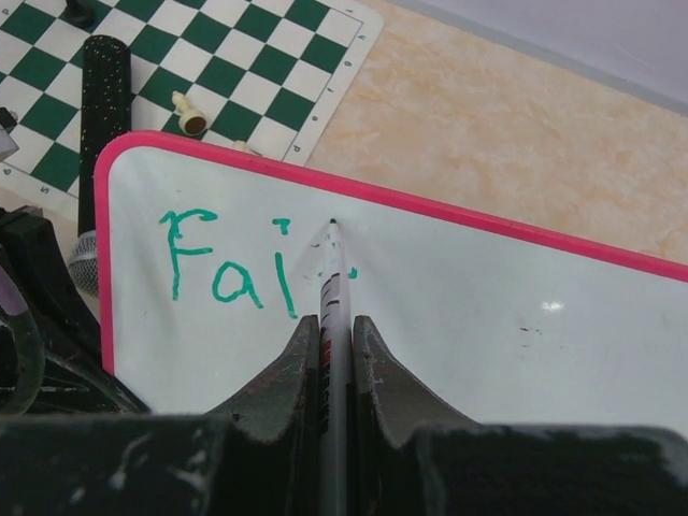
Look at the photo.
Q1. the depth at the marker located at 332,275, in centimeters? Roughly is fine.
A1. 18 cm.

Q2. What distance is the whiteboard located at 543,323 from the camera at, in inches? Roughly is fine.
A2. 8 in.

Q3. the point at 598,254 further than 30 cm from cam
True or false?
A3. False.

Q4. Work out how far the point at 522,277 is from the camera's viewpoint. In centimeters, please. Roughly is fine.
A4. 20 cm.

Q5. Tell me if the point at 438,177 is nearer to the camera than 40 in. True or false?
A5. True.

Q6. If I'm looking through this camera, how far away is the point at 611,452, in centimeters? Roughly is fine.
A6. 3 cm.

